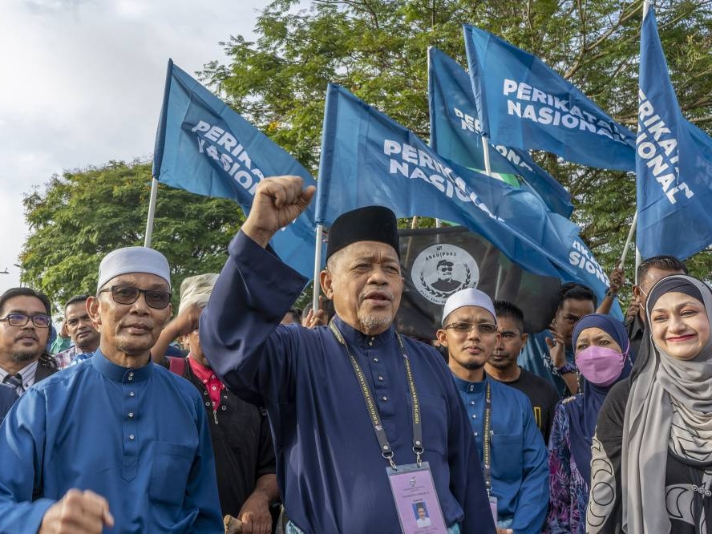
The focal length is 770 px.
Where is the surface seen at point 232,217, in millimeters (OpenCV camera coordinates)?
(-3190, -1278, 19984)

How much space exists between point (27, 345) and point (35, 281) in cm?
1970

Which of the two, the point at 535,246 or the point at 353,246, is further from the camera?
the point at 535,246

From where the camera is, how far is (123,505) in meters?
2.70

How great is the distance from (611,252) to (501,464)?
28.3 feet

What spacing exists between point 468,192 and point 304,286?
429 centimetres

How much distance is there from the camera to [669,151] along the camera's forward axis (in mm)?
6582

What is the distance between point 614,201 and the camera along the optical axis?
12344 mm

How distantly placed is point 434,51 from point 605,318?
4535mm

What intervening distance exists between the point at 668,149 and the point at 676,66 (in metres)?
7.07

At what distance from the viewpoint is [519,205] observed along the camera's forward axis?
7.07 m

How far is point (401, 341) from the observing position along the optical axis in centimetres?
317

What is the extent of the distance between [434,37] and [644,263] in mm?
7856

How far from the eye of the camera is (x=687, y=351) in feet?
11.5

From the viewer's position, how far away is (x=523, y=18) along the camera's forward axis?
41.8ft

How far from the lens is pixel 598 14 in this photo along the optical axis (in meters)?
12.7

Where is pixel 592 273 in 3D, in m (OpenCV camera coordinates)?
(2.13, 0.06, 6.92)

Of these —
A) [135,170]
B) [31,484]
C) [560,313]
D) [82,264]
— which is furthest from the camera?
[135,170]

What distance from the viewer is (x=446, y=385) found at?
3.12 metres

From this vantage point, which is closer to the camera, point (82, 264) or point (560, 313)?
point (560, 313)

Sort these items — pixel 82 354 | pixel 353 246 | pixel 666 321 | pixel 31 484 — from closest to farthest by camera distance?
pixel 31 484 < pixel 353 246 < pixel 666 321 < pixel 82 354

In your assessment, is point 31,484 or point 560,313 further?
point 560,313

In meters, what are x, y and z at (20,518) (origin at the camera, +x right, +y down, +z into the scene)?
(-0.99, 0.74, 2.27)
